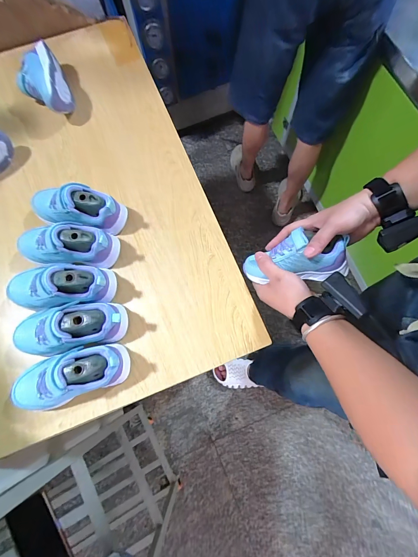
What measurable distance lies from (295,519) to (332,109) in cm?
141.2

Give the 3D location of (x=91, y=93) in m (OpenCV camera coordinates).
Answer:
(-0.247, -0.387, 0.570)

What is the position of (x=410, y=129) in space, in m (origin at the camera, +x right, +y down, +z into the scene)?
(0.714, -0.528, 0.966)

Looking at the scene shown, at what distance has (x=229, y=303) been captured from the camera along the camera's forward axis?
453mm

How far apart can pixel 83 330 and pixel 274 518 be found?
1.103 metres

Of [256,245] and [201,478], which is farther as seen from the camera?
[256,245]

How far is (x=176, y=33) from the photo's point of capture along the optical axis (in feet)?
3.307

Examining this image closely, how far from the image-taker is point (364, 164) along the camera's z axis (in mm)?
1069

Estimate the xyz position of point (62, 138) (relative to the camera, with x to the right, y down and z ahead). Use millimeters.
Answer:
(-282, -270, 525)

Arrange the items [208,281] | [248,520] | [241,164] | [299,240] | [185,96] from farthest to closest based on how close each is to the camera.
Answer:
[241,164] → [185,96] → [248,520] → [208,281] → [299,240]

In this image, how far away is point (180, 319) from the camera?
1.457 feet

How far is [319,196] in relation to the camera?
124.3cm

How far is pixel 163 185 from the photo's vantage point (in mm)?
519

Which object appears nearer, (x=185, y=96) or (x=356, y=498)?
(x=356, y=498)

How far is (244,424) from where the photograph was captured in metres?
1.088

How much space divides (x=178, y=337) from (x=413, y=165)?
0.412 metres

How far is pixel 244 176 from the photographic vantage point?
133.1 cm

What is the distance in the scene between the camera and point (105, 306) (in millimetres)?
398

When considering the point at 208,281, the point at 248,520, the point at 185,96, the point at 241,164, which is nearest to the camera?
the point at 208,281

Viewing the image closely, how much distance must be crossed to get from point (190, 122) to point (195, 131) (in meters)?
0.087

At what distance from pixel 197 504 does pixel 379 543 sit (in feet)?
2.184

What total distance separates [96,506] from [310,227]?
0.637 meters

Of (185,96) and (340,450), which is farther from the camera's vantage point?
(185,96)
